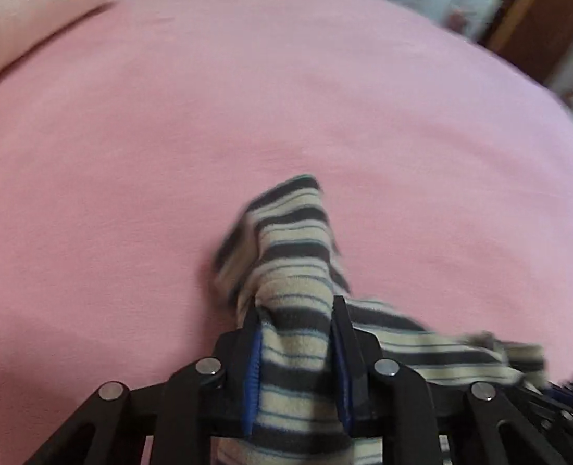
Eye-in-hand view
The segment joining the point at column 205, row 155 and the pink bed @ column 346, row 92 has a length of 225 mm.
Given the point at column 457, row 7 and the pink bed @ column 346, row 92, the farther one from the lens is the point at column 457, row 7.
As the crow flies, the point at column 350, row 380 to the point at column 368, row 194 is 221 mm.
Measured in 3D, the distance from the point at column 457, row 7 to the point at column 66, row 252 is 1987 mm.
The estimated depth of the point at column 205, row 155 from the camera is 249 mm.
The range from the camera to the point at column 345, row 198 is 267 mm.
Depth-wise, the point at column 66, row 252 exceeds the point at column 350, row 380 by 91 mm.
